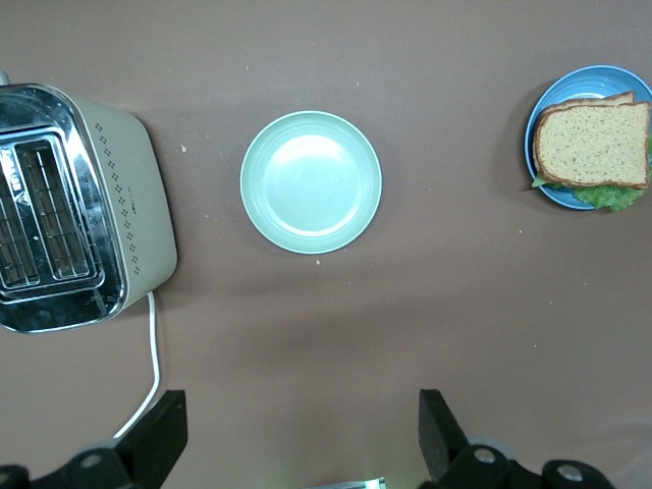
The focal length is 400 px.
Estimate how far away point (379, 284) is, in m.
0.610
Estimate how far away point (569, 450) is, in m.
0.676
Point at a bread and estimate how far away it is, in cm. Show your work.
Position in the image: (589, 145)
Opposite edges: (590, 185), (592, 103)
Apparent span = sqrt((592 - 590)^2 + (185 - 103)^2) = 82 px
Real span: about 11.5 cm
Depth = focal length * real span / apparent span = 400 * 11.5 / 82 = 56.1 cm
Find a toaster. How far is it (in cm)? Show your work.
Position in the image: (87, 236)
Opposite edges: (88, 101), (88, 324)
Apparent span = 324 - 101 = 223 px
Real span: about 23.7 cm
Depth = focal length * real span / apparent span = 400 * 23.7 / 223 = 42.5 cm
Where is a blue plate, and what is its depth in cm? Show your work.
Position in the image: (311, 182)
Opposite edges: (311, 111), (311, 253)
Apparent span = 253 - 111 = 142 px
Real span: about 19.9 cm
Depth = focal length * real span / apparent span = 400 * 19.9 / 142 = 56.1 cm
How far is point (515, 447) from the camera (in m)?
0.671
